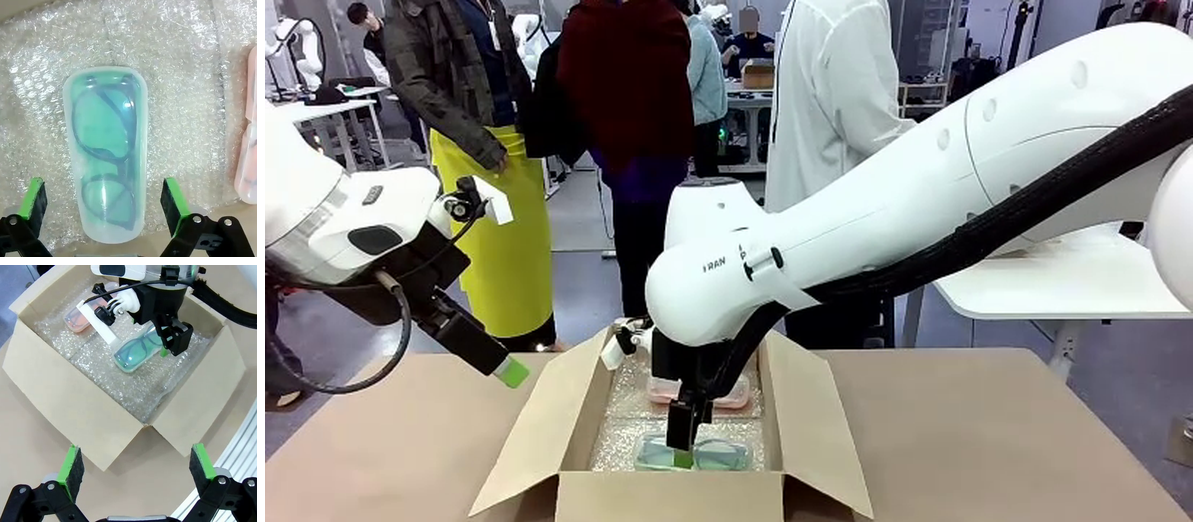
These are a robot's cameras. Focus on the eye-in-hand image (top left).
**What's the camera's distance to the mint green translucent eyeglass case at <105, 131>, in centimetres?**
15.1cm

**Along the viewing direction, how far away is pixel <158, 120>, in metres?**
0.177m

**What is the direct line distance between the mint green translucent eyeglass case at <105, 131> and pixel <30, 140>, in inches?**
3.0in

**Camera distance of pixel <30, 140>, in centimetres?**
17.4cm

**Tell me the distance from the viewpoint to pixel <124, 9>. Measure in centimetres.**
14.4cm

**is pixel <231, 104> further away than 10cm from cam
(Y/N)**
Y

